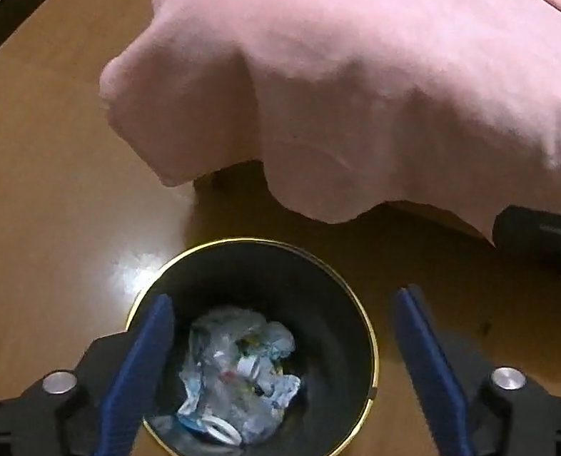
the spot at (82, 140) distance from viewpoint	27.4 inches
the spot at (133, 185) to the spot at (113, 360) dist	24.5 inches
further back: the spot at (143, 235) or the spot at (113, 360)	The spot at (143, 235)
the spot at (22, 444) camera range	2.4 inches
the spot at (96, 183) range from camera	26.3 inches
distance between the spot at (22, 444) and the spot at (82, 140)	28.6 inches
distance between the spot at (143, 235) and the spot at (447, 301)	18.0 inches
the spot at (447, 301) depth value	23.8 inches
